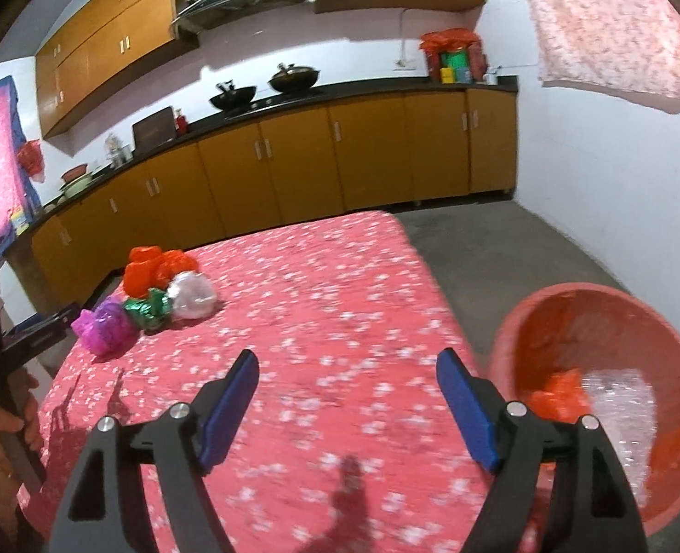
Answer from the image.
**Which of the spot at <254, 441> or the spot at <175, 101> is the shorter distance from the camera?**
the spot at <254, 441>

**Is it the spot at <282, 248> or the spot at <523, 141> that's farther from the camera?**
the spot at <523, 141>

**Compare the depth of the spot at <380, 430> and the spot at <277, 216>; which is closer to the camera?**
the spot at <380, 430>

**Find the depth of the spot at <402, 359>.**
21.4 centimeters

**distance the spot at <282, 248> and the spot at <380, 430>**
30.7 centimeters

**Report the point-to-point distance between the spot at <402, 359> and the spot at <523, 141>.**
179.7 centimeters

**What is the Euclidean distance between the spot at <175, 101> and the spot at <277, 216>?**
131.9 centimeters

